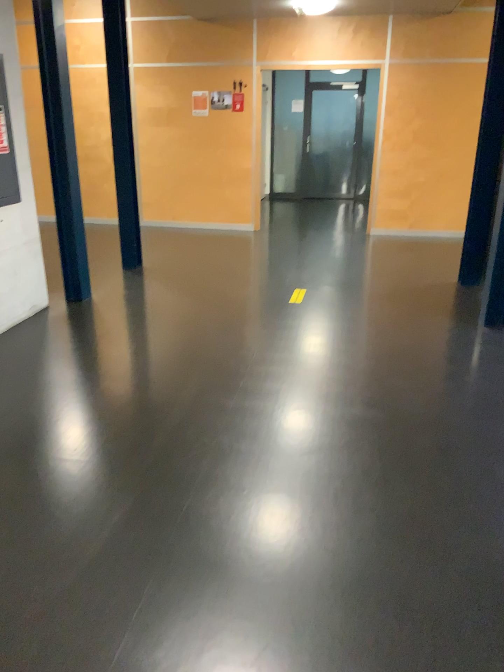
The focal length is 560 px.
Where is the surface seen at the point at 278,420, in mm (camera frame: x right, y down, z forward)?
(137, 458, 2791)

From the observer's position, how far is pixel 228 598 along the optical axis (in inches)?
67.7

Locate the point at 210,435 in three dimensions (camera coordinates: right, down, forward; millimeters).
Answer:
(-193, 506, 2631)

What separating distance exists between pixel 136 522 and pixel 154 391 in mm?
1116

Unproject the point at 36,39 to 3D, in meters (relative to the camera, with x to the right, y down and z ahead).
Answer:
(-1.51, -2.04, 3.93)

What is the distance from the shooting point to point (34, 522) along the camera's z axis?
6.67 ft

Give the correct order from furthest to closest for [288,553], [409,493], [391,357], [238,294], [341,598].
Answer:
[238,294] → [391,357] → [409,493] → [288,553] → [341,598]

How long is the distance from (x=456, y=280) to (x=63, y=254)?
327cm

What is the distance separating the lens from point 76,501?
7.05 feet

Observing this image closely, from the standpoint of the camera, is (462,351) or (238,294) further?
(238,294)

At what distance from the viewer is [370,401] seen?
299cm

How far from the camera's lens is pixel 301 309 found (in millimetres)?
4289

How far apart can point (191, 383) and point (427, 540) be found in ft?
5.28

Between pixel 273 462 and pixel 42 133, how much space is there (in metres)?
3.13

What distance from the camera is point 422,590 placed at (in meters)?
1.77

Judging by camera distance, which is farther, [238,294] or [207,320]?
[238,294]

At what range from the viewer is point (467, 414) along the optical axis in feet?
9.06

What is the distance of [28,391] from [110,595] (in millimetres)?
1662

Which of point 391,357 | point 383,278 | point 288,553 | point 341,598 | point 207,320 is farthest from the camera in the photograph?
point 383,278

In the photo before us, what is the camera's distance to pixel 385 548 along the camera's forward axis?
6.36 ft

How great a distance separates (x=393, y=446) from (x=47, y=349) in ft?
7.56

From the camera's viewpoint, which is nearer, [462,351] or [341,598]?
[341,598]

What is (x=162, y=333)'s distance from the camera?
387 centimetres
